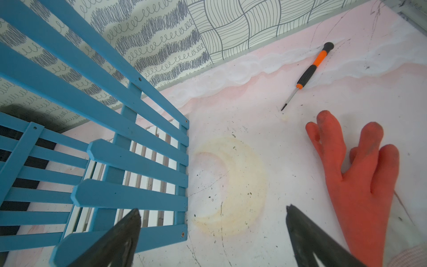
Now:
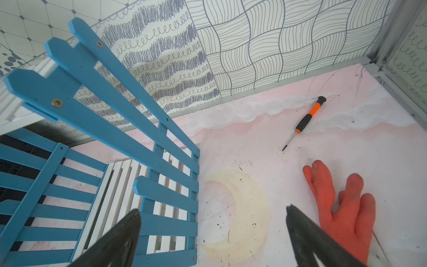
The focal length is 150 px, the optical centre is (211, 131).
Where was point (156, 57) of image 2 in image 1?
[128, 13]
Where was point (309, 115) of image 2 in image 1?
[314, 66]
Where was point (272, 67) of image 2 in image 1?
[269, 17]
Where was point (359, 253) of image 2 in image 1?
[377, 216]
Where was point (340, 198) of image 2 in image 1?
[352, 156]
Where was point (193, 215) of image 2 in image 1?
[182, 189]
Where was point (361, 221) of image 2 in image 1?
[379, 179]
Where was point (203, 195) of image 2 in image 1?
[193, 168]
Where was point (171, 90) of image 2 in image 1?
[154, 57]
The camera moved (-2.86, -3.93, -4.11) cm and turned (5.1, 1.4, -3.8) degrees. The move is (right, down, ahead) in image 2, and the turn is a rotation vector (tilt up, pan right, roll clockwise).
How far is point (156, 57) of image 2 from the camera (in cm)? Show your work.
In image 1: (128, 13)
Lens distortion: small, but non-square pixels can throw off triangulation
Depth ≈ 35.8 cm
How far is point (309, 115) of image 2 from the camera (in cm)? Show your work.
In image 1: (314, 66)
Lens distortion: small, but non-square pixels can throw off triangulation
Depth ≈ 31.3 cm
